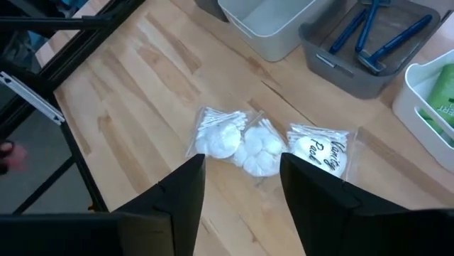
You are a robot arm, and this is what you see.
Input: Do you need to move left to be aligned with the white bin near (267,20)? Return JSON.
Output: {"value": false}
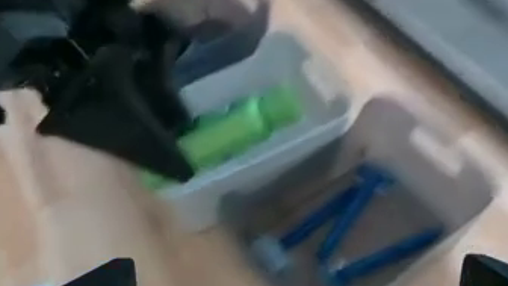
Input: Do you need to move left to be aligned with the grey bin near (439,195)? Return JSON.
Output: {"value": false}
